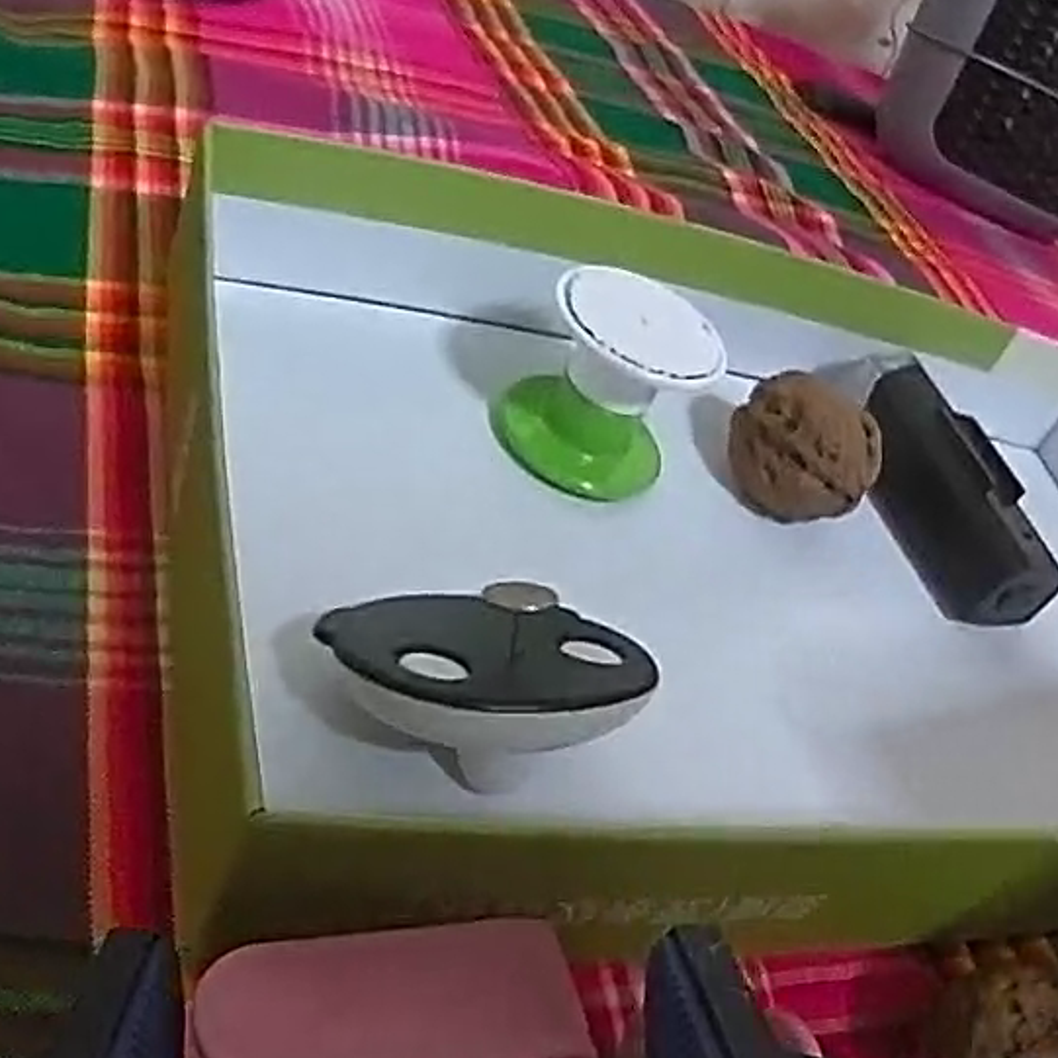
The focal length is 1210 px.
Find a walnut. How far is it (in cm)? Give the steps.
Location: (812, 435)
Endpoints: (804, 372), (804, 521)
Apparent size = 521 - 372 = 149 px
True size: about 2.9 cm
Distance from the camera = focal length * true size / apparent size = 1210 * 2.9 / 149 = 23.6 cm
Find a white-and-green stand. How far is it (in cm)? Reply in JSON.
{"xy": [601, 386], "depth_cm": 20.7}
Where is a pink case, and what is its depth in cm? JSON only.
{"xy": [392, 1033], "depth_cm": 11.9}
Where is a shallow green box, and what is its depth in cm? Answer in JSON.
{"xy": [728, 873], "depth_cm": 14.0}
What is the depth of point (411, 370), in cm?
22.7
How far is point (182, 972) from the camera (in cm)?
13.8
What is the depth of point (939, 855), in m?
0.147
